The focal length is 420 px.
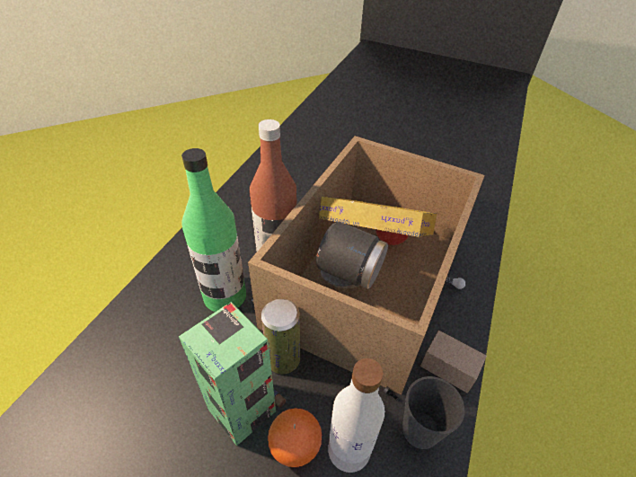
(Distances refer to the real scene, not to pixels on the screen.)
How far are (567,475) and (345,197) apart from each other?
113.1 centimetres

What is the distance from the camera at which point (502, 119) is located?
1.24 metres

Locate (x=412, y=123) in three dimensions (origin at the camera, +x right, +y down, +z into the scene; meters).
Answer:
(0.275, -0.333, 1.208)

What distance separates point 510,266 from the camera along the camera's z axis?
1.83m

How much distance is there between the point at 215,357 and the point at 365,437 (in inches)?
7.56

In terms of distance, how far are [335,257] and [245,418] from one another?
26.1 centimetres

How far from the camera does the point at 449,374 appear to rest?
0.64 metres

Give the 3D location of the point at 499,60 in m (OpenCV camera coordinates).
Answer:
(0.652, -0.640, 1.493)

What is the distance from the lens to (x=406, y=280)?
793 millimetres

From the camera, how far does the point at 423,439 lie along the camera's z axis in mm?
544

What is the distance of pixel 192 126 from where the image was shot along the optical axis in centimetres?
255.2

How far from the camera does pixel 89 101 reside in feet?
8.24

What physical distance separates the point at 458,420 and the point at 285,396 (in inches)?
9.98

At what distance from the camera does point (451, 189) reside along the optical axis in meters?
0.80

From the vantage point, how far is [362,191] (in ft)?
2.96

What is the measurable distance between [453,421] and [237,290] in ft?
1.28

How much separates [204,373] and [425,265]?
500 millimetres

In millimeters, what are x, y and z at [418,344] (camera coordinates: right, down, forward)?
(130, 137, 534)
